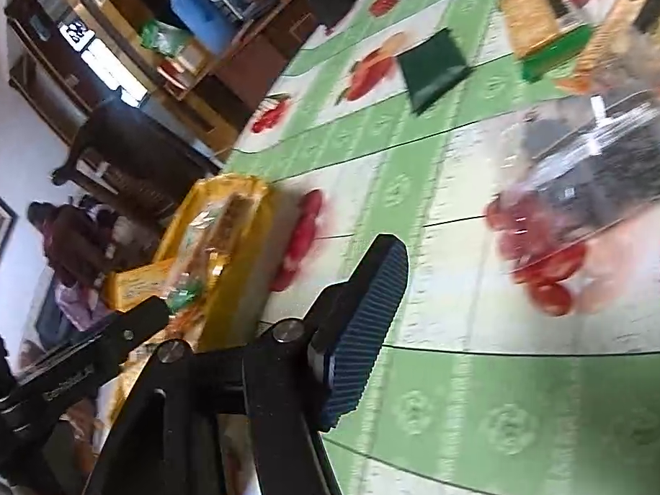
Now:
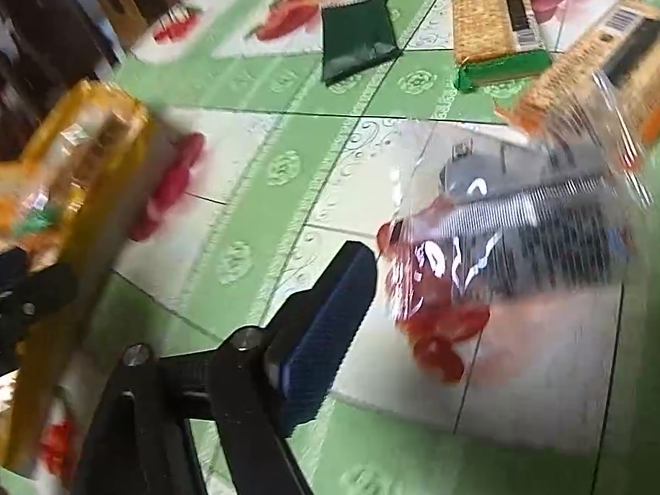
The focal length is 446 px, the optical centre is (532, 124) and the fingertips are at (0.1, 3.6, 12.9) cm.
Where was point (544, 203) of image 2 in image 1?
[603, 137]
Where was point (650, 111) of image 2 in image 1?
out of view
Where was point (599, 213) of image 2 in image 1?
[650, 131]
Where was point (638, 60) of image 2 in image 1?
out of view
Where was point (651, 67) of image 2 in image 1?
out of view
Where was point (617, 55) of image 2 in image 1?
[645, 8]
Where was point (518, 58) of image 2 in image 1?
[566, 39]
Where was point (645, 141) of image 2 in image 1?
out of view
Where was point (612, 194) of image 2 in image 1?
[657, 112]
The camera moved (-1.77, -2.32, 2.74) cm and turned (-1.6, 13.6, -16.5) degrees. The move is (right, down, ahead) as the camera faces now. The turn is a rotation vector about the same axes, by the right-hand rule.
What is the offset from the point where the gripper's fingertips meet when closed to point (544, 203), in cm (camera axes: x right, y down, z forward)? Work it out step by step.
Match in image 1: (603, 137)
Lens distortion: small
Corrected for the turn = (603, 137) rotated by (1.6, -13.6, 16.5) degrees = (493, 129)
Disparity in y = 129 - 203 = -74 px
Pixels from centre = 129 - 124 = 5 px
Depth = (focal length × move down - pixels from centre × move ahead) / disparity = (446 × (-2.32) - 5 × 2.74) / (-74) = (-1034.72 - 13.7) / (-74) = -1048.42 / (-74) = 14.2 cm
Right of the camera = (x - centre x) × depth / focal length = (544 - 532) × 14.2 / 446 = 0.4 cm
Down from the camera = (y - centre y) × depth / focal length = (203 - 124) × 14.2 / 446 = 2.5 cm
Offset = (right, down, depth) - fingertips = (0.4, 2.5, 14.2) - (0.1, 3.6, 12.9) = (0.3, -1.1, 1.3) cm
Between the fingers? maybe
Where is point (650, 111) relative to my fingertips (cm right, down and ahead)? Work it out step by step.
Match in image 1: out of view, so can't triangulate
Depth ≈ 18.0 cm
Right of the camera = (x - centre x) × depth / focal length = (650 - 532) × 18.0 / 446 = 4.8 cm
Down from the camera = (y - centre y) × depth / focal length = (111 - 124) × 18.0 / 446 = -0.5 cm
Offset = (right, down, depth) - fingertips = (4.8, -0.5, 18.0) - (0.1, 3.6, 12.9) = (4.7, -4.1, 5.1) cm
Between the fingers? no
